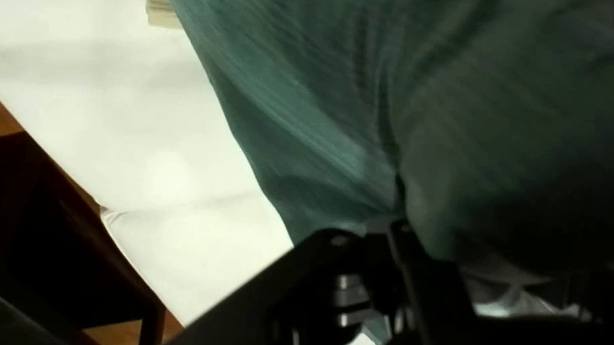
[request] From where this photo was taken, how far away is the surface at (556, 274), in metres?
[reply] Roughly 0.097 metres.
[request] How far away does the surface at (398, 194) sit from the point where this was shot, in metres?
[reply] Roughly 0.147 metres.
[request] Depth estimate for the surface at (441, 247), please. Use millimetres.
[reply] Roughly 126 millimetres.
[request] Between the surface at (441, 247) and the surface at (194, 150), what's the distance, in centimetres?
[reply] Roughly 59.4 centimetres.
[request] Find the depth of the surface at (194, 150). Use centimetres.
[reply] Roughly 68.7 centimetres.
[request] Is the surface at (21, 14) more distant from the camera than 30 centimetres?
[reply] Yes.
